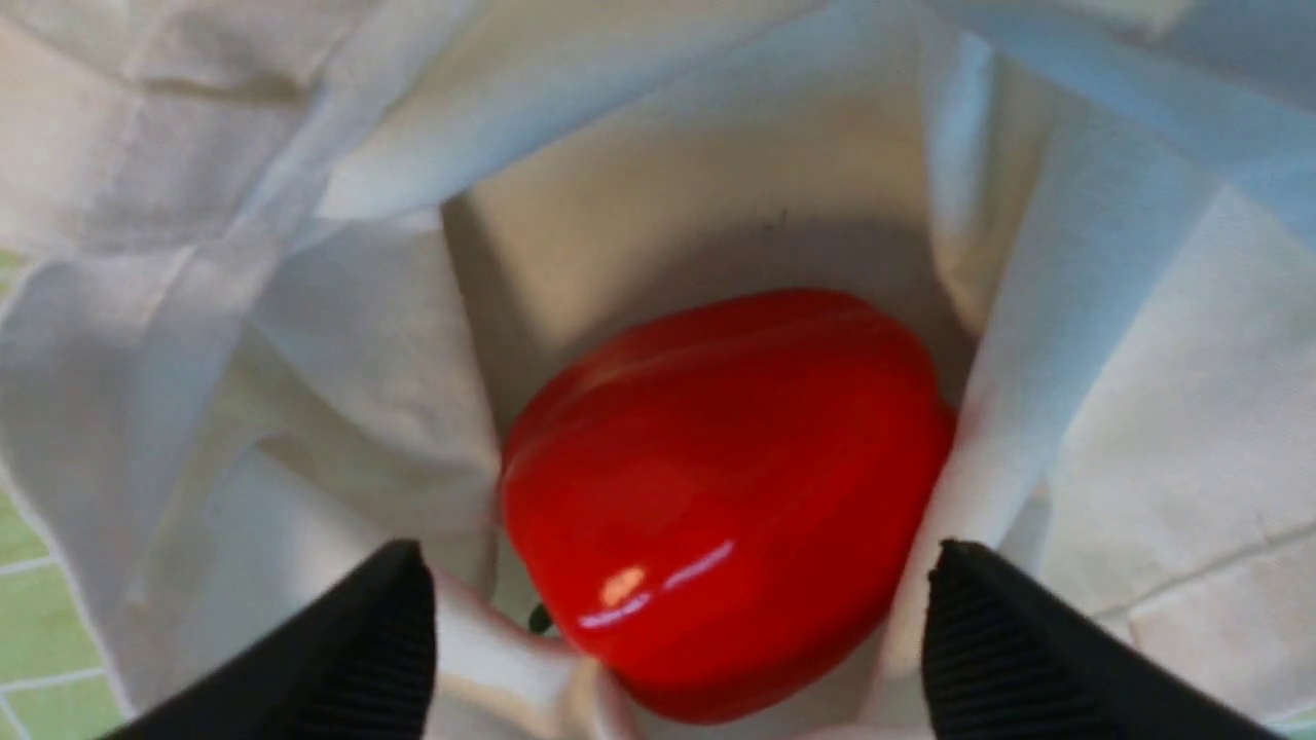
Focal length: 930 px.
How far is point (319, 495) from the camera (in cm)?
16.7
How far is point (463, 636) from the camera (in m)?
0.163
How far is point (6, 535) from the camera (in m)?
0.255
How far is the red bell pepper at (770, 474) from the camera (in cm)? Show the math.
Real size ≈ 7.8 cm
Endpoints: (548, 610), (933, 375)
Apparent size = √((933 - 548)² + (610 - 375)²) = 451 px
Depth = focal length × real size / apparent size = 930 × 7.8 / 451 = 16.1 cm
